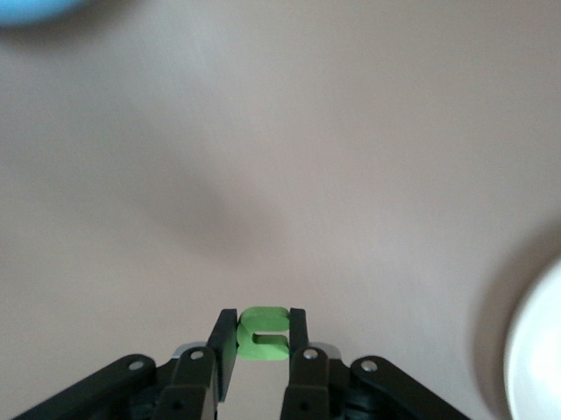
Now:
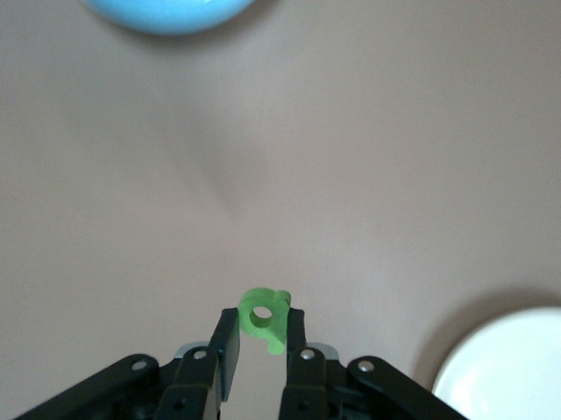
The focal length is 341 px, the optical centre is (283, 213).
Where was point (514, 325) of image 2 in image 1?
out of view
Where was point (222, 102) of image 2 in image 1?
[137, 84]
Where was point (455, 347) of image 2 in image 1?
[517, 309]
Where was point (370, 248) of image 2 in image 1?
[368, 211]
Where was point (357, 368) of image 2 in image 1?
on the gripper
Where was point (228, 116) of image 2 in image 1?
[148, 99]
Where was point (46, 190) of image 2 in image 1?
out of view
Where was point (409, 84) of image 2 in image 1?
out of view
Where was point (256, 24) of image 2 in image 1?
out of view
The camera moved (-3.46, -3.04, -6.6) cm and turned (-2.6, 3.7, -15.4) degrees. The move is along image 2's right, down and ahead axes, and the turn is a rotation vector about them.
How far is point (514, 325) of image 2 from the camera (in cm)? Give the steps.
Same point in image 1: out of view, so can't triangulate
Depth ≈ 30.9 cm
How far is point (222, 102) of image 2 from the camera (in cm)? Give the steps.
Same point in image 1: (137, 84)
Lens distortion: small
With the camera's turn undone = (137, 84) rotated by (2.6, -3.7, 15.4) degrees = (151, 23)
Parallax in y = 23 - 102 = -79 px
Pixels from centre = 23 - 213 = -190 px
Depth = (focal length × move down - pixels from centre × move ahead) / parallax = (341 × (-3.04) - (-190) × (-6.6)) / (-79) = (-1036.64 - 1254) / (-79) = -2290.64 / (-79) = 29.0 cm
